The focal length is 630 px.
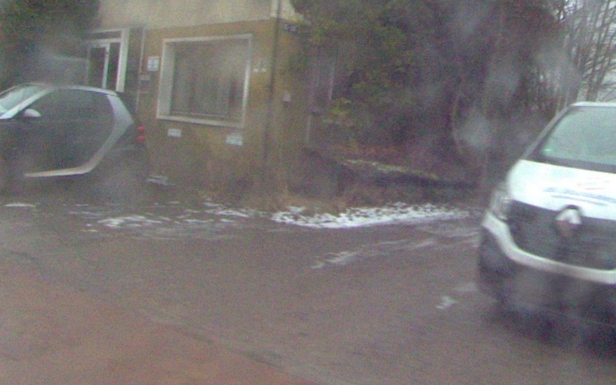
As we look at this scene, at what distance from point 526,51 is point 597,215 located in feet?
30.2

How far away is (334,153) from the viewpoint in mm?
11150

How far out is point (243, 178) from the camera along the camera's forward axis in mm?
11026

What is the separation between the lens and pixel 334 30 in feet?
35.2

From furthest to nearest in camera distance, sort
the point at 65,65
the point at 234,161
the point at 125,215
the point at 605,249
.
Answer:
the point at 65,65, the point at 234,161, the point at 125,215, the point at 605,249

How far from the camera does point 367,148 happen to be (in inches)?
460

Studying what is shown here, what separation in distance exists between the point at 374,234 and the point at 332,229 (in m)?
0.59

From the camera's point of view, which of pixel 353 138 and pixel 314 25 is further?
pixel 353 138

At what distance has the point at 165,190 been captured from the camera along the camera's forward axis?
10974 mm

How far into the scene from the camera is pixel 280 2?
34.5ft

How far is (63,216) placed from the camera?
26.1 feet

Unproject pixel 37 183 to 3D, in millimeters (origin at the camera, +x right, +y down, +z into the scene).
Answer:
(-3649, -138, 9345)

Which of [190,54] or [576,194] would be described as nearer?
[576,194]

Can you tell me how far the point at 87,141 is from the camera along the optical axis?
31.4 feet

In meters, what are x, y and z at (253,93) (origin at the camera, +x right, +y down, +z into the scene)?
(-0.91, -1.66, 11.09)

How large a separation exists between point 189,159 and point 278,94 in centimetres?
282

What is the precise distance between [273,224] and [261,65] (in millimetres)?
3333

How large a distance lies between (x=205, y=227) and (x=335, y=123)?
4.10 meters

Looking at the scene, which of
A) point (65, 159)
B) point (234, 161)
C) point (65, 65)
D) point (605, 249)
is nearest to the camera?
point (605, 249)

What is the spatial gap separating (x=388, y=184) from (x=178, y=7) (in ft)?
18.2

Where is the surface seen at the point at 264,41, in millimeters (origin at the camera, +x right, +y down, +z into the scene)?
(-721, -2491, 10862)

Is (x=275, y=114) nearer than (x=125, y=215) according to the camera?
No

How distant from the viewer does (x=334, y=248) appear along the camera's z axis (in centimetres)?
752
